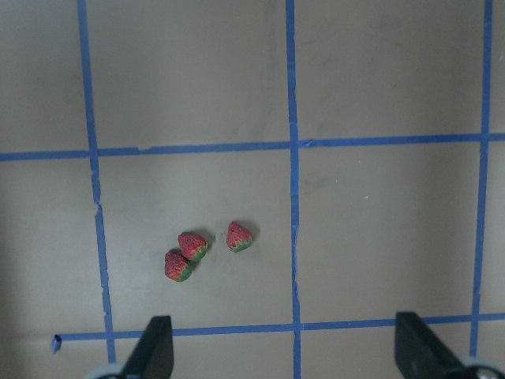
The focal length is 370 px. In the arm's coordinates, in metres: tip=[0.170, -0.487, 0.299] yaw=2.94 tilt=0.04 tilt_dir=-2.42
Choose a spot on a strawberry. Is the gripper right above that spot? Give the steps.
Strawberry: at (239, 237)
Where the gripper would land: (259, 220)
Offset right in the image ≈ -0.026 m
Offset up in the image ≈ -0.014 m
Image right, in the arm's axes = (cos(yaw), sin(yaw)) = (cos(2.94), sin(2.94)) = (-0.980, 0.200)
Image up, in the arm's axes = (-sin(yaw), cos(yaw)) = (-0.200, -0.980)
Move = offset right × image right + offset up × image up = -0.026 × (-0.980, 0.200) + (-0.014) × (-0.200, -0.980) = (0.028, 0.009) m
Target = tip + move = (0.170, -0.487) + (0.028, 0.009) = (0.198, -0.478) m
Distance to move = √(0.028² + 0.009²) = 0.029 m
Lined up (within 0.02 m)? 0.029 ≥ 0.02, so no
